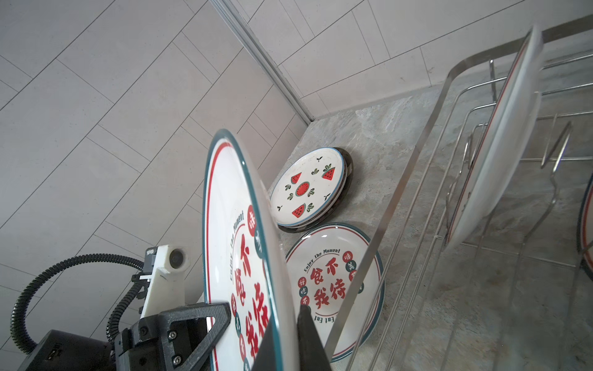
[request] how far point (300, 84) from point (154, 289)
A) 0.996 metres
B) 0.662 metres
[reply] B
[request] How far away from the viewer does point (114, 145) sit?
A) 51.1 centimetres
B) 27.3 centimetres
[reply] A
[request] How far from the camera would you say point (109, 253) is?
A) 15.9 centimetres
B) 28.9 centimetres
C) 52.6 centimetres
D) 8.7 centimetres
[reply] C
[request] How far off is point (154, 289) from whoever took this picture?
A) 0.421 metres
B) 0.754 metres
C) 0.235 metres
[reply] C
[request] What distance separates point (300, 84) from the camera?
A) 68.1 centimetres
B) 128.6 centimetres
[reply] A
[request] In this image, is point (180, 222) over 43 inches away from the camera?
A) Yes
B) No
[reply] B
